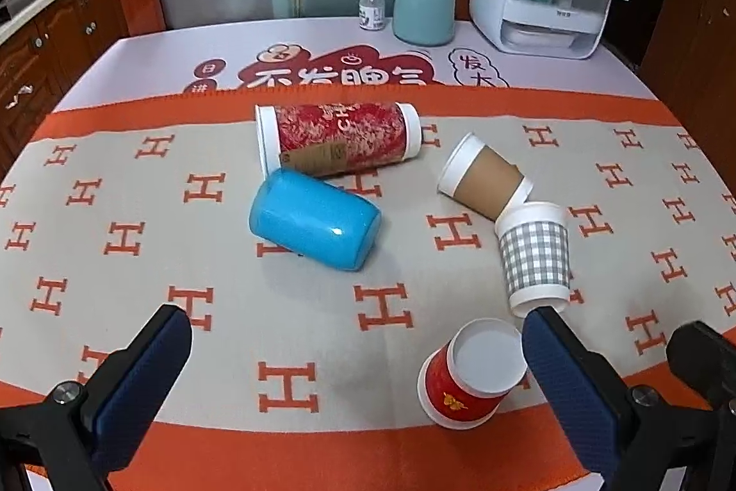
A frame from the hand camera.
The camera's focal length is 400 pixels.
For the tall red patterned cup at pixel [320, 141], the width is 7.3 cm.
Looking at the tall red patterned cup at pixel [320, 141] and the small red paper cup at pixel [462, 384], what sits nearer the lens is the small red paper cup.
The Euclidean distance from the blue tumbler at pixel [327, 224] to the small red paper cup at pixel [462, 384] measures 17.1 cm.
